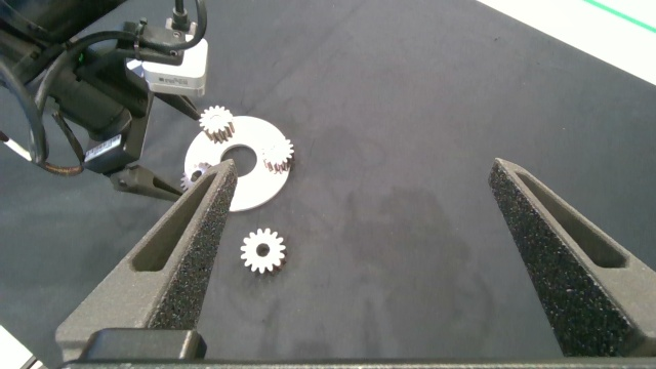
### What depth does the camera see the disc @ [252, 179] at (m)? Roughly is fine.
0.43

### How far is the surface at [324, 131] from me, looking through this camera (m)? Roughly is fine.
0.48

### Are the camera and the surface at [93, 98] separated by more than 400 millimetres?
Nope

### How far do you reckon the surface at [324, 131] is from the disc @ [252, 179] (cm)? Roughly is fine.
12

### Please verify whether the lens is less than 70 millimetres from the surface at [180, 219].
Nope

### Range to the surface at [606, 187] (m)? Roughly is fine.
0.47

